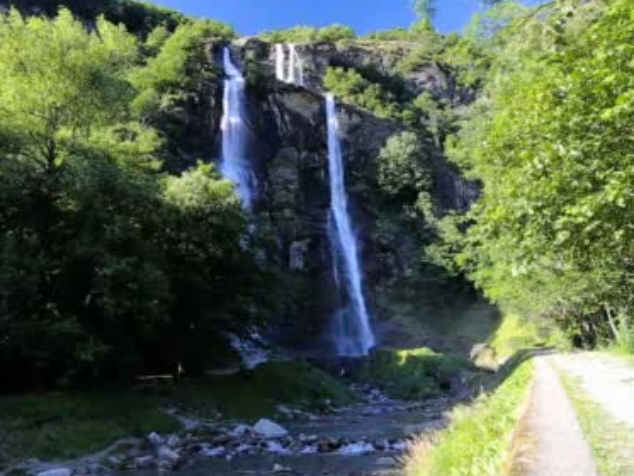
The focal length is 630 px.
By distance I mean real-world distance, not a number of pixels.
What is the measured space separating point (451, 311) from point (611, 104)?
5040 centimetres

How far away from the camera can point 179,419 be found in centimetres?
2220

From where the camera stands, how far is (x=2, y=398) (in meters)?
18.5

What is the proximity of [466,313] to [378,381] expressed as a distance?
20113 millimetres

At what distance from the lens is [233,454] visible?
18.3 meters

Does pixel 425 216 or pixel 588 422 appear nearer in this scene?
pixel 588 422

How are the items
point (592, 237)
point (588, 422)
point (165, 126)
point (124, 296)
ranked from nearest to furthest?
1. point (588, 422)
2. point (592, 237)
3. point (124, 296)
4. point (165, 126)

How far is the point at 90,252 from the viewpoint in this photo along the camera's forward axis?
21753 mm

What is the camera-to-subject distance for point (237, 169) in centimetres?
5967

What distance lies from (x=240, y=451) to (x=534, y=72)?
12984 mm

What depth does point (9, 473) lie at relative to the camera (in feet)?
49.6

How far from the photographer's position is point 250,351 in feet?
141

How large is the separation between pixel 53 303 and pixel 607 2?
1994 cm

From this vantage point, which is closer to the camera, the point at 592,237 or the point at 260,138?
the point at 592,237

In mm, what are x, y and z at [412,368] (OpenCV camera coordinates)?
(5991, 8268, 41188)

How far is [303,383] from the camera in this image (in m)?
32.3

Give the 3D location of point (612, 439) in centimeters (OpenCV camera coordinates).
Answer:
(360, 246, 813)

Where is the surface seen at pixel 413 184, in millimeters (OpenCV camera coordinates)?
(10256, -5771, 68457)

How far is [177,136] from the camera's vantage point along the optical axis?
197ft

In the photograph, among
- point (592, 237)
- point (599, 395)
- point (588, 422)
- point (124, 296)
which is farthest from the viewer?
point (124, 296)

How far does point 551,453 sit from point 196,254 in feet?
72.0

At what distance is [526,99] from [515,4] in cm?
707

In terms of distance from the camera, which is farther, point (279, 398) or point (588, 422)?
point (279, 398)
